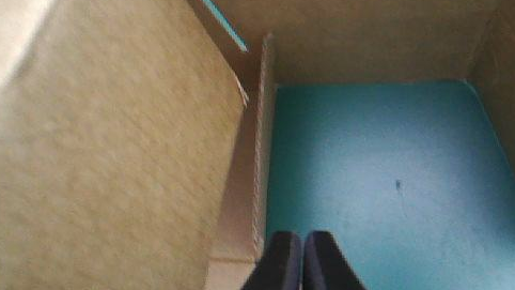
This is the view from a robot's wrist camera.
lateral move to align with the teal-green cover at x=392, y=177 ... Right 5.0 centimetres.
